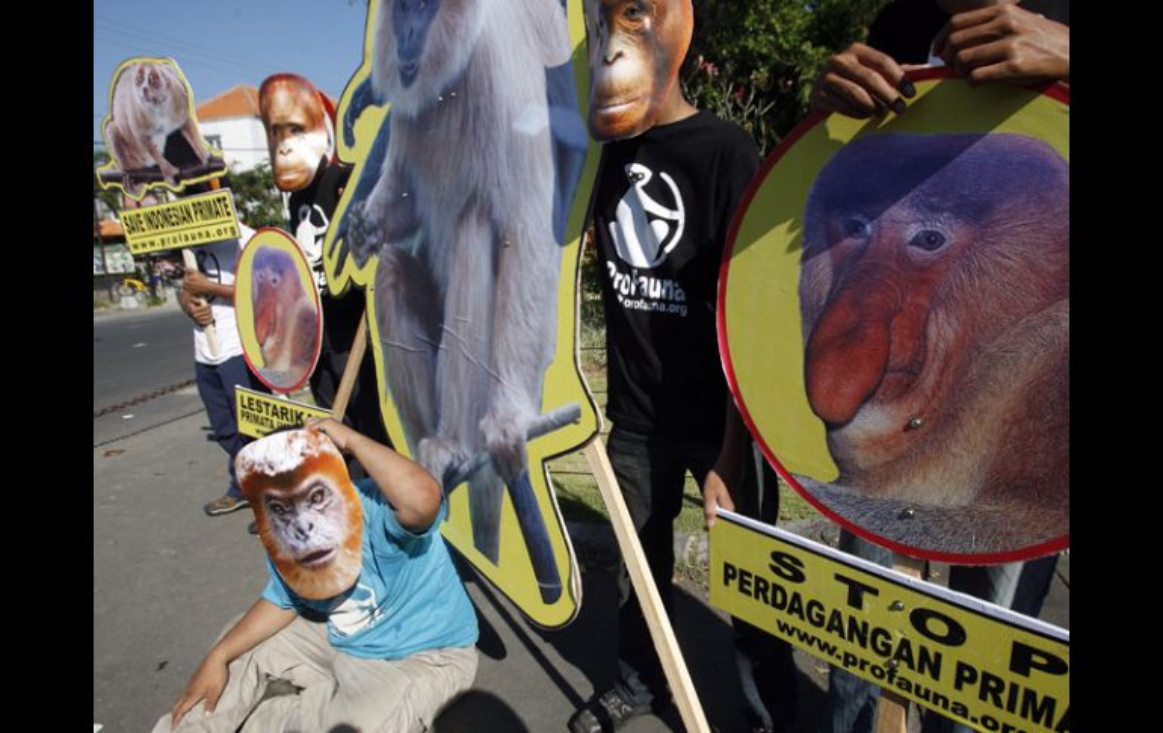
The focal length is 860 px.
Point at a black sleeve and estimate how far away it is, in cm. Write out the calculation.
Location: (734, 179)
Edges: (719, 244), (745, 130)
Size in pixels = sqrt((745 - 719)^2 + (244 - 130)^2) = 117 px
Real size: about 20.7 cm
Depth = focal length * real size / size in pixels = 860 * 20.7 / 117 = 152.2 cm
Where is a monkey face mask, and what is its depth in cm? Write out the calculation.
Location: (304, 510)
Edges: (277, 432), (336, 594)
Size in pixels = sqrt((336 - 277)^2 + (594 - 432)^2) = 172 px
Real size: about 33.3 cm
Depth = focal length * real size / size in pixels = 860 * 33.3 / 172 = 166.5 cm
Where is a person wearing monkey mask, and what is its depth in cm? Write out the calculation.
Location: (310, 225)
Edges: (286, 74), (364, 434)
Size in pixels = sqrt((364 - 286)^2 + (434 - 74)^2) = 368 px
Real size: about 104.8 cm
Depth = focal length * real size / size in pixels = 860 * 104.8 / 368 = 244.9 cm
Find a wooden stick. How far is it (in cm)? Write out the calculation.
Location: (351, 371)
Edges: (336, 419), (366, 309)
Size in pixels = sqrt((366 - 336)^2 + (419 - 309)^2) = 114 px
Real size: about 27.8 cm
Depth = focal length * real size / size in pixels = 860 * 27.8 / 114 = 209.7 cm
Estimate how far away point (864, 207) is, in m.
1.126
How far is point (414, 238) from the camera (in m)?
1.994
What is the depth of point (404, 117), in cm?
198.5
